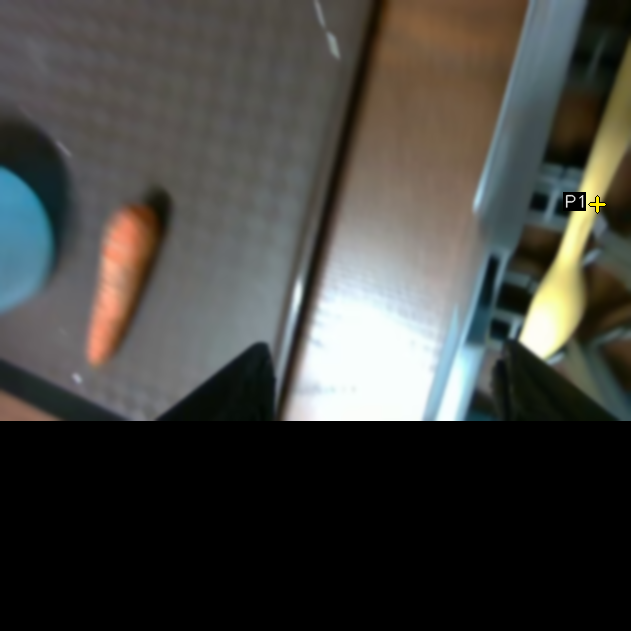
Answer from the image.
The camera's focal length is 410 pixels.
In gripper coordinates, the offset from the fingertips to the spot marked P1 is ninety-four millimetres right, six millimetres up and ninety-three millimetres forward.
